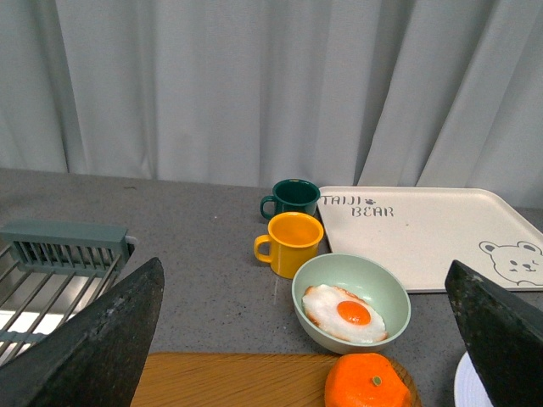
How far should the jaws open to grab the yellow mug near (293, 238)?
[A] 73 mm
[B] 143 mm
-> A
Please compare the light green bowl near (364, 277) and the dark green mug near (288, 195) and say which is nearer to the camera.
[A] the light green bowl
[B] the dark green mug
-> A
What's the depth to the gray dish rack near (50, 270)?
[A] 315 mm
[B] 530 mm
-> B
